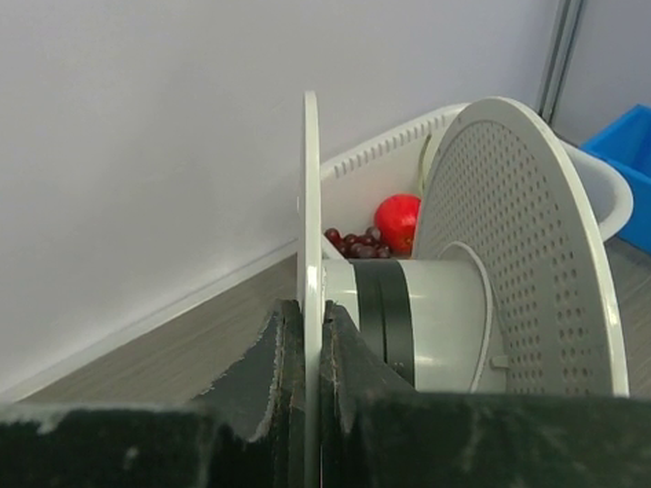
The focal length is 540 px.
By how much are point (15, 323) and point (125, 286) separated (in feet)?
0.431

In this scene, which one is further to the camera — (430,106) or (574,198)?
(430,106)

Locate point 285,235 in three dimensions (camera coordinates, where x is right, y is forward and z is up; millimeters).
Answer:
(-60, 809, 12)

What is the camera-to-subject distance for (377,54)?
2.307 ft

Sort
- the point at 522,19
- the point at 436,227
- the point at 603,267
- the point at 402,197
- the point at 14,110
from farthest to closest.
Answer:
the point at 522,19 → the point at 402,197 → the point at 14,110 → the point at 436,227 → the point at 603,267

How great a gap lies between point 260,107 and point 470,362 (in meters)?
0.537

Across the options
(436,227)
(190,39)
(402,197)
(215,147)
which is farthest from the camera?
(402,197)

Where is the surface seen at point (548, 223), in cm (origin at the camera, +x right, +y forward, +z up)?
(5.7, 13.9, 0.5)

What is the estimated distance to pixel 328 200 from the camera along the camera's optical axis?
2.274ft

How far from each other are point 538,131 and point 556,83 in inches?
35.17

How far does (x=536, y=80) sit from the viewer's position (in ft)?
3.072

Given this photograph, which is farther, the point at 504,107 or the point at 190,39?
the point at 190,39

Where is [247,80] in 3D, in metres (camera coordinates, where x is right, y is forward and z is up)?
(-0.090, 0.617, 0.187)

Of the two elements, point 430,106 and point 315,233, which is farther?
point 430,106

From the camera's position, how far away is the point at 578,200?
0.415 feet

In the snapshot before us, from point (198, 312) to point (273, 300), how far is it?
0.101m

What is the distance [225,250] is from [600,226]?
472mm

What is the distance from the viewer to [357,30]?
66.3cm

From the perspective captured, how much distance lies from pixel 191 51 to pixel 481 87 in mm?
495

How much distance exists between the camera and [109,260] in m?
0.656

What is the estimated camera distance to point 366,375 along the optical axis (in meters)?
0.092

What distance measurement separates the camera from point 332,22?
2.085ft

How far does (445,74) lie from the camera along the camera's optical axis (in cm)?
79.8
